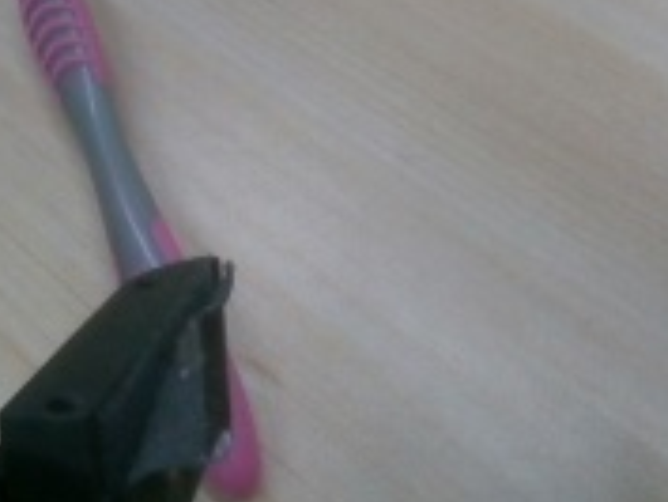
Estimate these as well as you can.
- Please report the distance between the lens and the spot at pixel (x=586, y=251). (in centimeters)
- around 14.4 cm
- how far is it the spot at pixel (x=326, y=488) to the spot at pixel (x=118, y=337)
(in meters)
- around 0.062 m
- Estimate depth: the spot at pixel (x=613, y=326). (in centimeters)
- around 13.7 cm
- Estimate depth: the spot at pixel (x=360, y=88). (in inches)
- around 6.5 in
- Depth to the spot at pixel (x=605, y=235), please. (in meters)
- around 0.145 m
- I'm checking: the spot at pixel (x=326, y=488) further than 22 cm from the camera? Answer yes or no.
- no
